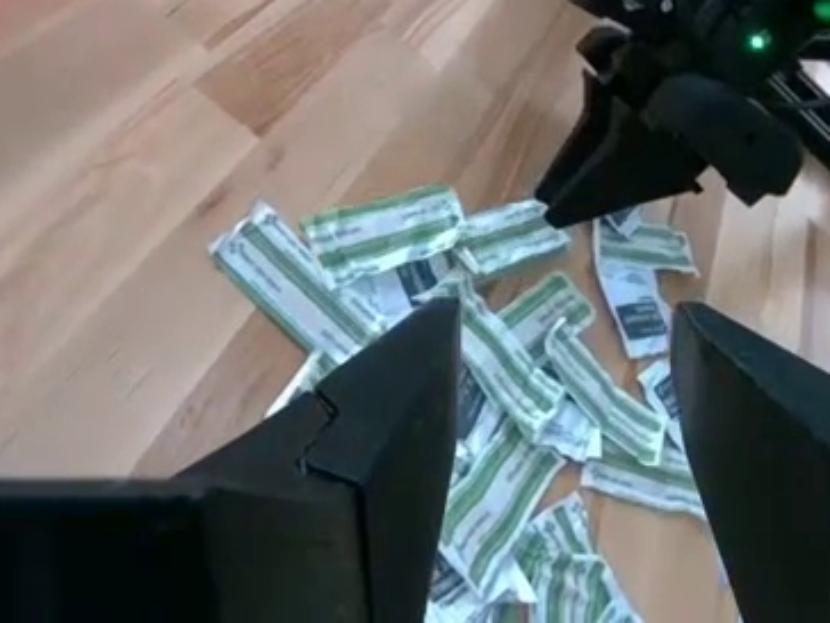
Query: To put a marker next to the small white packet at (370, 236) on the side nearest the white-and-green strip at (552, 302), should it go on the right or left of the small white packet at (370, 236) in the photo?
A. left
B. right
Result: B. right
Query: From which side should air be blown at the white-and-green strip to move it away from the photo's middle, right or left?
A. left
B. right
Result: A. left
Query: If the gripper pushed the small white packet at (370, 236) sideways away from itself, which way would the small white packet at (370, 236) slide, left or right, from the camera's view?
A. left
B. right
Result: A. left
